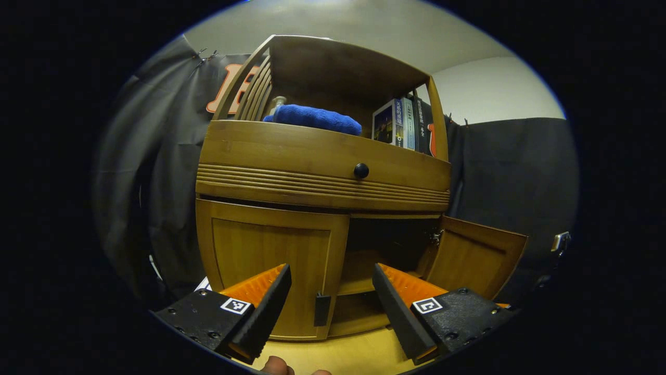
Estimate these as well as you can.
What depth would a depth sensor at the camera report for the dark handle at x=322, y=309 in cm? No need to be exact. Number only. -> 28
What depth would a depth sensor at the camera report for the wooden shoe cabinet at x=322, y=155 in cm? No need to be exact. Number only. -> 26
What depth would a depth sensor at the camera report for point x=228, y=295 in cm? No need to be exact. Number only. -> 7
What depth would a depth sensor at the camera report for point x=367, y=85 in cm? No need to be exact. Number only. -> 53
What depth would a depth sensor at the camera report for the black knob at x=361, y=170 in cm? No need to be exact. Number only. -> 26
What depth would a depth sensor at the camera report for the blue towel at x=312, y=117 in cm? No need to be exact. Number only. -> 28
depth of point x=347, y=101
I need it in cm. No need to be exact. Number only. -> 65
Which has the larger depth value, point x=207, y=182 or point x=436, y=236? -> point x=436, y=236
